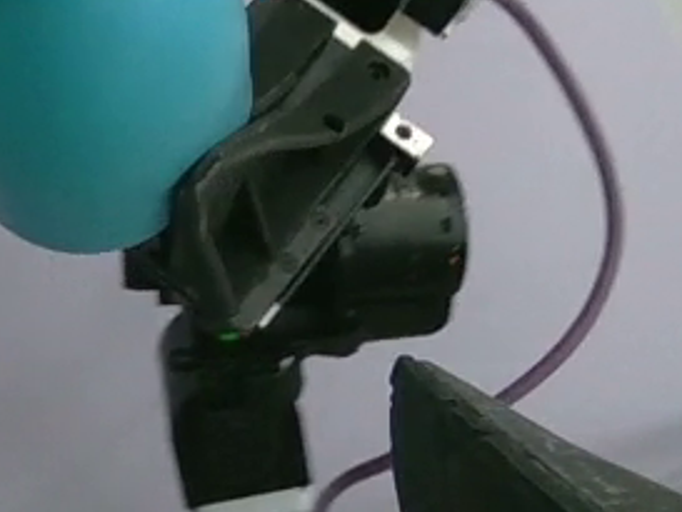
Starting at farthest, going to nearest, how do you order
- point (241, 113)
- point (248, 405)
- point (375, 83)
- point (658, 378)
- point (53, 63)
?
1. point (658, 378)
2. point (248, 405)
3. point (375, 83)
4. point (241, 113)
5. point (53, 63)

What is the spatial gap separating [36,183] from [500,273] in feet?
2.20

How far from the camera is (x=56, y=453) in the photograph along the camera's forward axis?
0.84 meters

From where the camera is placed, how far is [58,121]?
9.55 inches

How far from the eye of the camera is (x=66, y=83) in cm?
23.7

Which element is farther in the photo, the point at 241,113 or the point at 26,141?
the point at 241,113

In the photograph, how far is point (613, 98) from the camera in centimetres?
87.6

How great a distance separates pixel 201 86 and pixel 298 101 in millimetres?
81

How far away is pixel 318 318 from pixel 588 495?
0.35 meters

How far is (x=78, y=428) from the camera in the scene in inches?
32.91

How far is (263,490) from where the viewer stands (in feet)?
1.55

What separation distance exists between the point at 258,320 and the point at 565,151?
58.1cm

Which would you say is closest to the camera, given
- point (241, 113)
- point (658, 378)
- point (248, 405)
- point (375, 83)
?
point (241, 113)

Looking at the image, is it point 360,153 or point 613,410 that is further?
point 613,410

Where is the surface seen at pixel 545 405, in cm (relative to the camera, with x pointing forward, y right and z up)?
(93.2, 16.0, -12.2)

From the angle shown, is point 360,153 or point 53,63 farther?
point 360,153

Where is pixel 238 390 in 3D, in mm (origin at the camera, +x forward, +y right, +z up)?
(450, -44, -56)

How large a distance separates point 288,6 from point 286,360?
155 millimetres

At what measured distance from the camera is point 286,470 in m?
0.47

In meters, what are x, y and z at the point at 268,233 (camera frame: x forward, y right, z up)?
(0.340, -0.024, 0.007)

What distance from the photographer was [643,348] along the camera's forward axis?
932mm

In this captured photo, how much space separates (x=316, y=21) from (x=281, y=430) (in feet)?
0.60

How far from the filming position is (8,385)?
0.82 m
